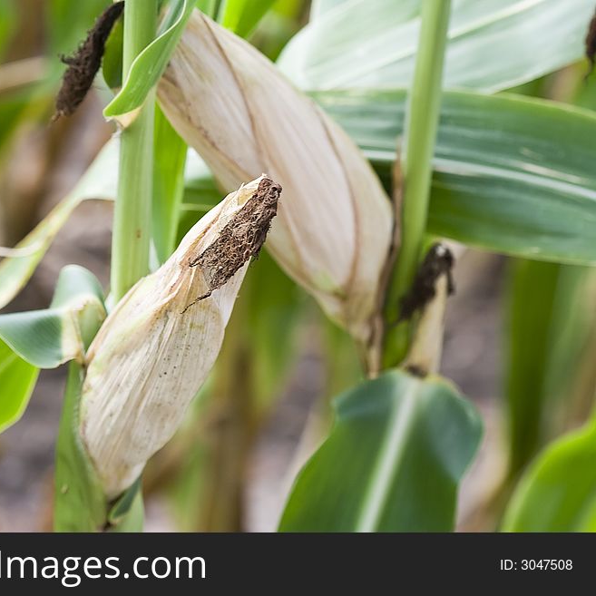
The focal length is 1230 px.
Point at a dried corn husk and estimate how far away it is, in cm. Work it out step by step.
Location: (294, 156)
Edge pixels: (185, 31), (373, 360)
Size in the image = √((373 − 185)² + (360 − 31)²) = 379 px
Actual size ≈ 21.8 cm
Distance = focal length × actual size / size in the image = 1230 × 21.8 / 379 = 70.7 cm
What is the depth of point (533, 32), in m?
0.799
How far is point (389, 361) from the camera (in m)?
0.774
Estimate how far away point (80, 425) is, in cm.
66.3
